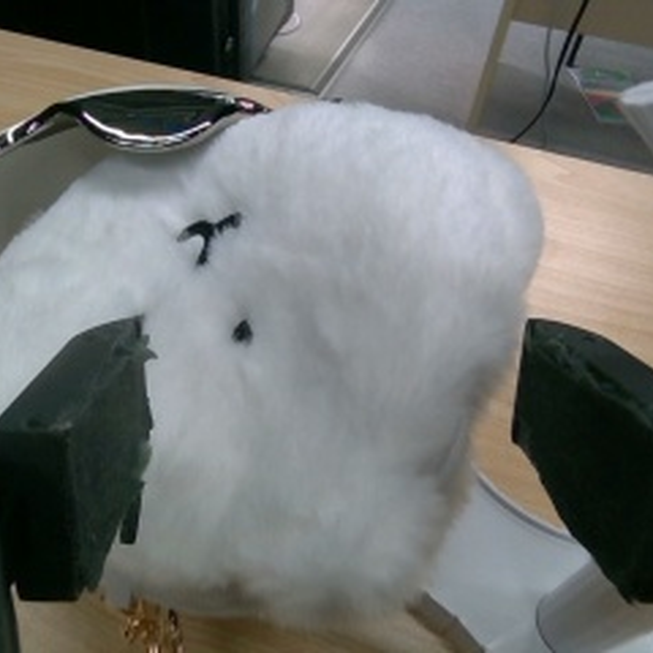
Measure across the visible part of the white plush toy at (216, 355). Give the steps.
True span: about 11.4 cm
Edge pixels: (134, 597), (301, 105)
Span in pixels = sqrt((301 - 134)^2 + (597 - 105)^2) = 520 px
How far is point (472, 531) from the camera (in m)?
0.193
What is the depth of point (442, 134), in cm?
12.9
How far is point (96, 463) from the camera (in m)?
0.072
